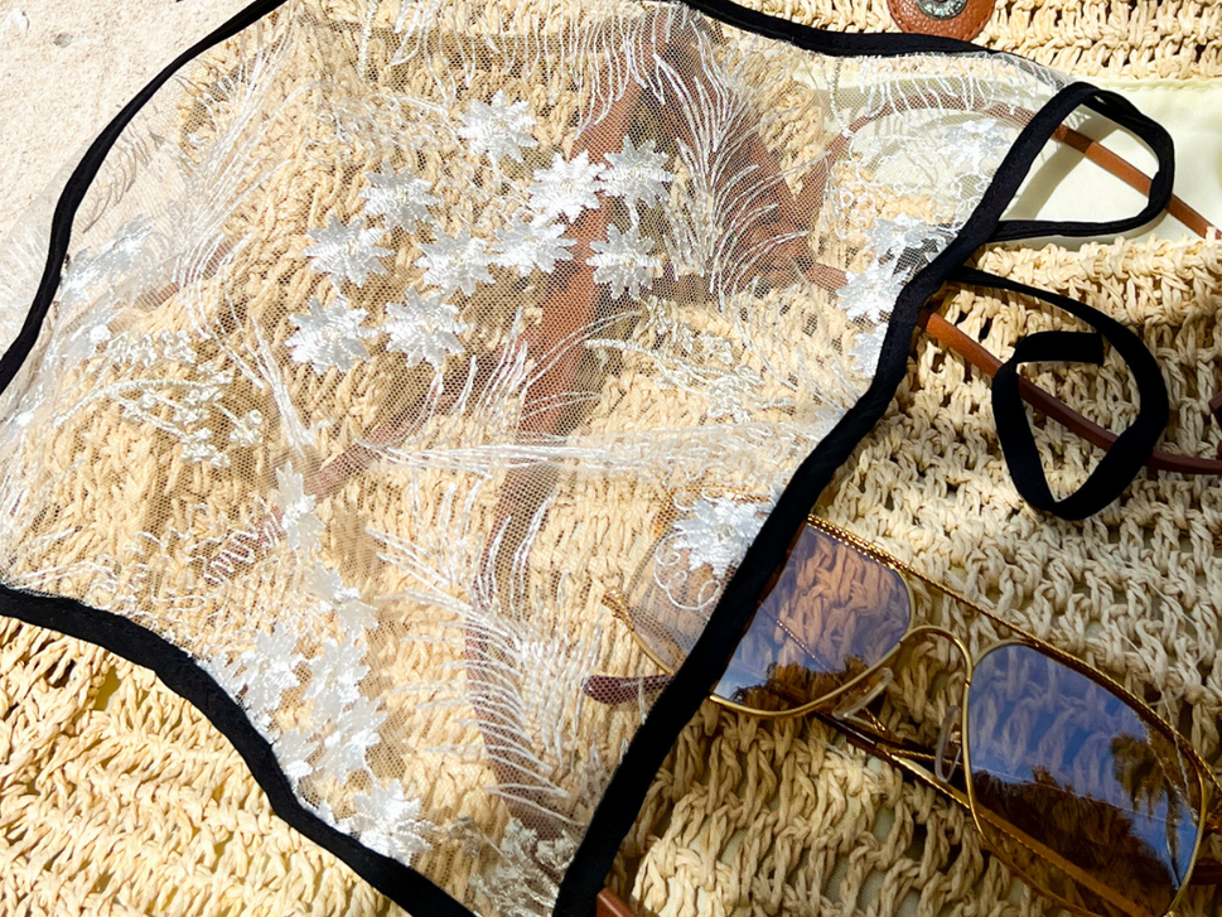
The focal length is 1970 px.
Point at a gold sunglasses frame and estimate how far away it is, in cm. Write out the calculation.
Location: (918, 757)
Edges: (661, 539), (1192, 872)
Apparent size = sqrt((1192 - 661)^2 + (872 - 539)^2) = 627 px
Physical size: about 13.3 cm
Depth = focal length * physical size / apparent size = 1970 * 13.3 / 627 = 41.8 cm
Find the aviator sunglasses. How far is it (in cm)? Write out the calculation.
Location: (988, 752)
Edges: (655, 550), (1196, 855)
Apparent size = sqrt((1196 - 655)^2 + (855 - 550)^2) = 621 px
Physical size: about 13.1 cm
Depth = focal length * physical size / apparent size = 1970 * 13.1 / 621 = 41.6 cm
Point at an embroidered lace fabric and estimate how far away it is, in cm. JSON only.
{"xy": [452, 375], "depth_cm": 47.4}
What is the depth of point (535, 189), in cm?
50.1
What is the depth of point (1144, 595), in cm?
42.7
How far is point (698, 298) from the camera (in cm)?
49.5
